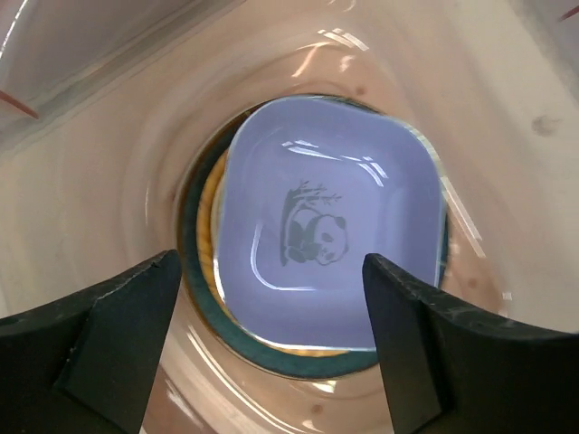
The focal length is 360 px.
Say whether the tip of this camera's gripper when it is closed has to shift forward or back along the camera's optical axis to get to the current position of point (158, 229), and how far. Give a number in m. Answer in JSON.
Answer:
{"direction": "forward", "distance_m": 0.125}

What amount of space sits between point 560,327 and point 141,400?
0.414m

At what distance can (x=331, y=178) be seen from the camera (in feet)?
0.895

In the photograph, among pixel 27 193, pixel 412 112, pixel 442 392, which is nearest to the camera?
pixel 442 392

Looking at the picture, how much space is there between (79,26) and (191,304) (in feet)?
0.705

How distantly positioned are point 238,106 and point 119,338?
0.760 ft

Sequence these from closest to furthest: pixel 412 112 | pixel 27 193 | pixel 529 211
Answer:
pixel 27 193 < pixel 412 112 < pixel 529 211

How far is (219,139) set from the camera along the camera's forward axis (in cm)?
28.5

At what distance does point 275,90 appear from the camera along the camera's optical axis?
0.981ft

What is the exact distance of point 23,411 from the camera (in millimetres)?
66

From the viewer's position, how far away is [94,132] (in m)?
0.267

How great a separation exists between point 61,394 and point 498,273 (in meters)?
0.374

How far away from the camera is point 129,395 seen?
0.342 feet

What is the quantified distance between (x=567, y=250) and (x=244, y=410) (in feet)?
1.175

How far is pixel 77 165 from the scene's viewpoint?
263 mm

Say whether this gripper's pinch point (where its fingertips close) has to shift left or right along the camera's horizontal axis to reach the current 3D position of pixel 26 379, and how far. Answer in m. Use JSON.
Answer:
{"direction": "left", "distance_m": 0.041}

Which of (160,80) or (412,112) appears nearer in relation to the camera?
(160,80)

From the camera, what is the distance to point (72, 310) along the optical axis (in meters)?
0.084

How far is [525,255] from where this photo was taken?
0.352m

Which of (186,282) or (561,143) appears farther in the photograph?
(561,143)

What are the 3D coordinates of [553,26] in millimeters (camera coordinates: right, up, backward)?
(298, 213, -388)

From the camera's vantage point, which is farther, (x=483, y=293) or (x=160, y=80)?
(x=483, y=293)

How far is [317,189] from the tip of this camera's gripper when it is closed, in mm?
132

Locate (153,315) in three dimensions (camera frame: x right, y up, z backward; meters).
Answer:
(-0.045, -0.033, -0.122)

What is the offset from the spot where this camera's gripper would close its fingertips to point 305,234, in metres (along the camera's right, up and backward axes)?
(0.022, 0.006, -0.118)

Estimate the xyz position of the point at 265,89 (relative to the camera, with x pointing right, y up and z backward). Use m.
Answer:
(-0.014, 0.110, -0.297)

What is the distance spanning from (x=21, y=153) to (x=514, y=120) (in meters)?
0.440
